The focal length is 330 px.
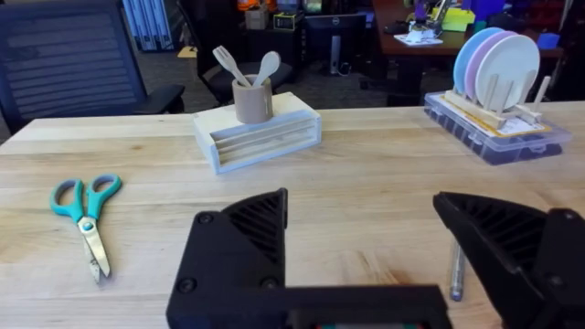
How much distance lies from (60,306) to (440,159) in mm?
485

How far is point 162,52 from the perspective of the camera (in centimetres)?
378.1

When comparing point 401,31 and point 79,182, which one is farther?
point 401,31

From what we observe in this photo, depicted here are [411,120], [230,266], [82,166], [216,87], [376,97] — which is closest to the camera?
[230,266]

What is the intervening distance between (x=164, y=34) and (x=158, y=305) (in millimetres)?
4332

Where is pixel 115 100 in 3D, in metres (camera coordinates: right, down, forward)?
(-0.641, -0.250, 1.225)

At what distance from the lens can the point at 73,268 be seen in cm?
34.4

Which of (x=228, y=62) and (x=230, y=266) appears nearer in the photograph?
(x=230, y=266)

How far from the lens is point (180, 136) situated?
0.54 metres

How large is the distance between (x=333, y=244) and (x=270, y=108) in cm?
23.9

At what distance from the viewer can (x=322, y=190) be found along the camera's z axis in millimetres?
432

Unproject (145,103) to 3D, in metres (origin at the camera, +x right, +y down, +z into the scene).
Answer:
(-0.484, -0.216, 1.117)

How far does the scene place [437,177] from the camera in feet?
1.47

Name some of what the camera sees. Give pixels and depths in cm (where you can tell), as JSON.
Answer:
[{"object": "clear box", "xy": [495, 133]}, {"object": "brown cup", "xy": [253, 99], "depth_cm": 48.3}]

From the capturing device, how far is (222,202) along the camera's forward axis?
41.7cm

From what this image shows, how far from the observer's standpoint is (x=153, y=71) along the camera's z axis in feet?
10.84

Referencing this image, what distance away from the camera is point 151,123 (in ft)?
1.88

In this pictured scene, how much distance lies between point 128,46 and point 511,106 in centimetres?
122.6
